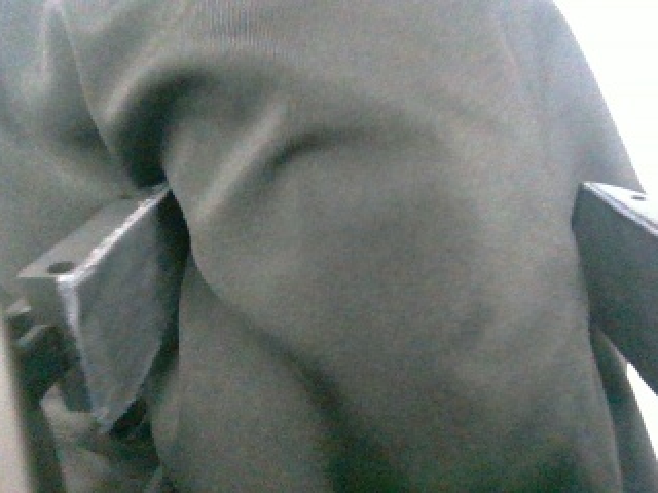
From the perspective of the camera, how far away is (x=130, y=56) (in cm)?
6.4

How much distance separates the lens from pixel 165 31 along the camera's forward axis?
2.44 inches

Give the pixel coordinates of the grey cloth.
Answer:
(373, 255)

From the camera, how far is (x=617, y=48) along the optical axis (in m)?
0.171

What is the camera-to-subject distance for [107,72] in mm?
66

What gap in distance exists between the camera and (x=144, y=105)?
6.5 cm

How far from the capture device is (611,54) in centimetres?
17.0

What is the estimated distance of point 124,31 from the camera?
0.065m

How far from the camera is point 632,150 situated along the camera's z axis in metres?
0.154
